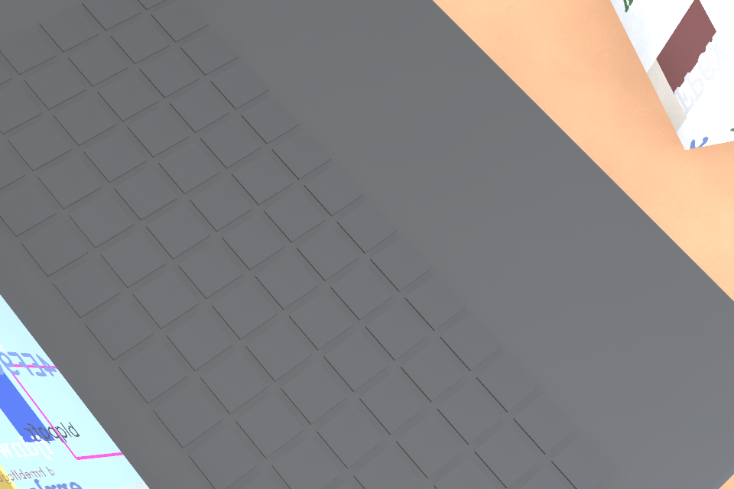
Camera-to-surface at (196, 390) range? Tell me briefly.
Approximately 37.0 cm.
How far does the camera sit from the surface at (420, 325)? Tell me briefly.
About 39.7 cm.
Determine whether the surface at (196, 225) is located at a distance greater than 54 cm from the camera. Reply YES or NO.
NO
